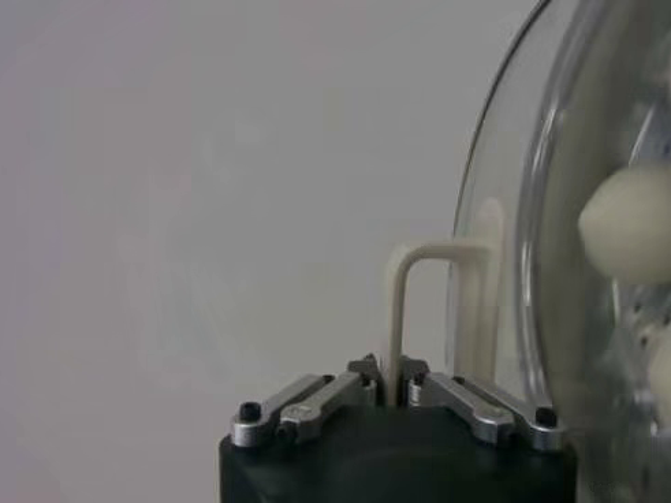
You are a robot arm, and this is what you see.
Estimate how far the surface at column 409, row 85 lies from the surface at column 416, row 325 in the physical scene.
roughly 27.9 cm
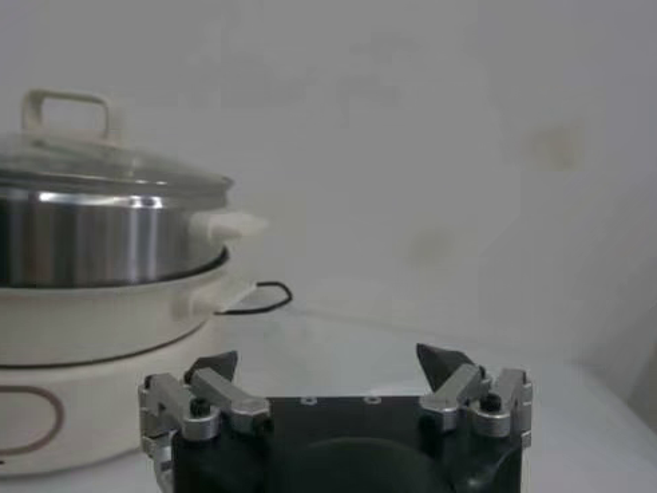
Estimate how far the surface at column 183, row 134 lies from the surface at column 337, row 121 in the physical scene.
roughly 26.0 cm
